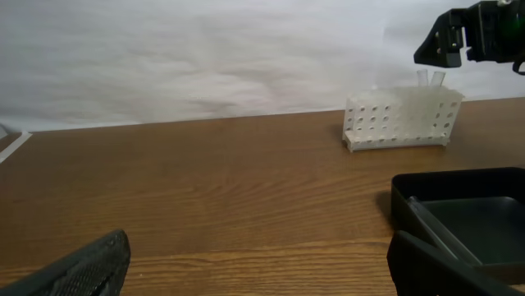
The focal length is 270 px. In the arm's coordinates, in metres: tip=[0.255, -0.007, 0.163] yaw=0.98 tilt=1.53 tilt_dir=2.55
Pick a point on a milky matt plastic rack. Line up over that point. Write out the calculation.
Milky matt plastic rack: at (400, 119)
Where the gripper would land: below the picture
Gap right in the picture ≈ 0.217 m
Gap up in the picture ≈ 0.362 m
Picture right, in the arm's axes = (cos(yaw), sin(yaw)) = (cos(0.98), sin(0.98)) = (0.557, 0.830)
Picture up, in the arm's axes = (-sin(yaw), cos(yaw)) = (-0.830, 0.557)
Move = gap right × picture right + gap up × picture up = 0.217 × (0.557, 0.830) + 0.362 × (-0.830, 0.557) = (-0.180, 0.382) m
New position = tip + move = (0.255, -0.007) + (-0.180, 0.382) = (0.075, 0.375) m
Distance to move = √((-0.180)² + 0.382²) = 0.422 m
Already lined up (within 0.02 m)? 0.422 ≥ 0.02, so no
